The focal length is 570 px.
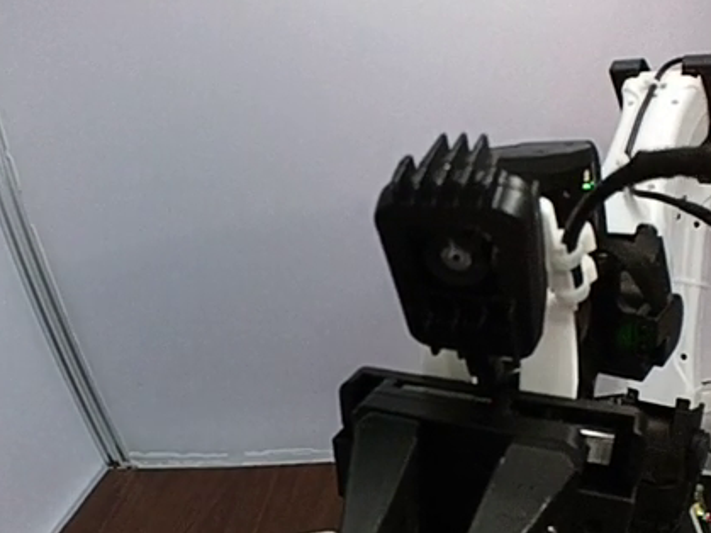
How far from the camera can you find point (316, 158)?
64.7 cm

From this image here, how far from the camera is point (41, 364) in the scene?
75.2 cm

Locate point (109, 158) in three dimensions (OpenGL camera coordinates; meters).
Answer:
(-0.318, 0.145, -0.691)

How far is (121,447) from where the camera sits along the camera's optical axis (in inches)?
33.50

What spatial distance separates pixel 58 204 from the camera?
72.6cm

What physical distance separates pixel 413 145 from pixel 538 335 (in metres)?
0.509

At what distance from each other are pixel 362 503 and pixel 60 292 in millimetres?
774

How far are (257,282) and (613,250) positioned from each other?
52.2 cm

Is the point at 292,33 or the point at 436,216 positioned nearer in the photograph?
the point at 436,216

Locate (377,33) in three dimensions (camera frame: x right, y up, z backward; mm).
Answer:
(26, 254, -589)

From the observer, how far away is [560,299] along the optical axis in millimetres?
153

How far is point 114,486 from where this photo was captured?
748mm

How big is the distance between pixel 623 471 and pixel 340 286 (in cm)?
55.2

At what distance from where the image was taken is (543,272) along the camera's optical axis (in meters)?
0.130

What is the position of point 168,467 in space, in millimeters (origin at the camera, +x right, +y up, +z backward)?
(-273, -293, -771)

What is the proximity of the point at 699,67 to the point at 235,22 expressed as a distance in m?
0.482

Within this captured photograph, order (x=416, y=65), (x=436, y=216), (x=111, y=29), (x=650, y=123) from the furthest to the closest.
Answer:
1. (x=111, y=29)
2. (x=416, y=65)
3. (x=650, y=123)
4. (x=436, y=216)

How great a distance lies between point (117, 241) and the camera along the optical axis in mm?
728

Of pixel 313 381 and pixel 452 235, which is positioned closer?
pixel 452 235

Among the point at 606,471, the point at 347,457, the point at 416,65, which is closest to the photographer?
the point at 606,471

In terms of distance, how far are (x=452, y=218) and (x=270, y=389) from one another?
67.9 cm

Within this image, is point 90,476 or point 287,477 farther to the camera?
point 90,476

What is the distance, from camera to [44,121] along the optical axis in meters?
0.689
